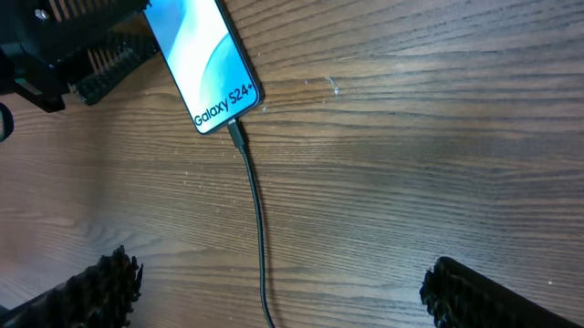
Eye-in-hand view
Prompt: how about the phone at x=192, y=24, up or down from the gripper's centerline in the gripper cam?
Response: up

Prompt: how much left or right till im lined up with the phone at x=192, y=24
Give it in mm.
Response: 79 to the left

Prompt: What distance along the pointing axis separates the jaws from the phone at x=192, y=24, in mm? Just the number.
Response: 190

